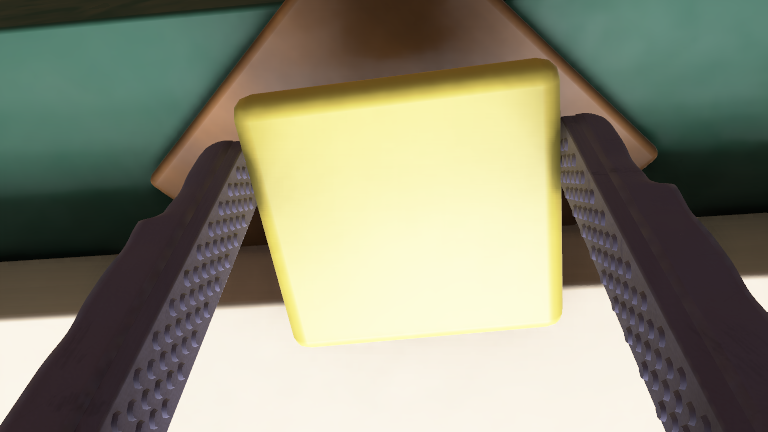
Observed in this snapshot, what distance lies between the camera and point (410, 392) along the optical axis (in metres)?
0.222

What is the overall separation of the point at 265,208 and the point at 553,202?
71mm

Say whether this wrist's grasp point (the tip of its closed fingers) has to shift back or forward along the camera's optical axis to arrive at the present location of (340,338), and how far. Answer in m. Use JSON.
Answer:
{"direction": "forward", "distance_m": 0.019}

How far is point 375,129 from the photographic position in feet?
0.506

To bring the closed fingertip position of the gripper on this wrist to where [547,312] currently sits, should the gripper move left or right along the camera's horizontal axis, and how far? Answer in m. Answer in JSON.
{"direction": "right", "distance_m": 0.039}

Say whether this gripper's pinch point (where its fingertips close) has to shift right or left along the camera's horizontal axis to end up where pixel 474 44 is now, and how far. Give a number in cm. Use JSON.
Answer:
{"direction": "right", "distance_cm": 2.2}

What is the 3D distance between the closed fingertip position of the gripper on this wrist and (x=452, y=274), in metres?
0.033

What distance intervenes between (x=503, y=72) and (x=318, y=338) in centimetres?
8.8

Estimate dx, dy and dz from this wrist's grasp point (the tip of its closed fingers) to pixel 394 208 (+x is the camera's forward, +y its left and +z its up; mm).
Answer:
(-3, 2, -12)

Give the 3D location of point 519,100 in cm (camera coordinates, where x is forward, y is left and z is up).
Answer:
(14.9, -3.0, 2.6)

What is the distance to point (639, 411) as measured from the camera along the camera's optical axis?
22.3 centimetres

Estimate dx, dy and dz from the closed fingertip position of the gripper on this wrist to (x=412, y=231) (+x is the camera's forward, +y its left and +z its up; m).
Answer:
(0.000, -0.002, -0.018)

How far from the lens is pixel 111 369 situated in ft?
0.316

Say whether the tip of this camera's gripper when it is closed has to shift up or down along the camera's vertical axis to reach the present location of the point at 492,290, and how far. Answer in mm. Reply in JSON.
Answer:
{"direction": "down", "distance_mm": 34}

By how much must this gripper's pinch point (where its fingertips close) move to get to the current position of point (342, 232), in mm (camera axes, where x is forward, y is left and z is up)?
(1, 15, -18)

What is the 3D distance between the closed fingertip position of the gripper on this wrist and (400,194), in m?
0.010

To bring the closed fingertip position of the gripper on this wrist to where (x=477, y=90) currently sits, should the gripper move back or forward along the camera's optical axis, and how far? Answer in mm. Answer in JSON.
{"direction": "back", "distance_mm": 19}

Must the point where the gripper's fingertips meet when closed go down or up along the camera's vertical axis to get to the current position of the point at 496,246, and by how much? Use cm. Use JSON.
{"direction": "down", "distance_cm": 2.2}

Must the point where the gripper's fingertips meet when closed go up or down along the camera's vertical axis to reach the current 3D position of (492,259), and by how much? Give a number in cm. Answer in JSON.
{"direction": "down", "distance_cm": 2.5}

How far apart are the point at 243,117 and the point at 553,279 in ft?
0.289
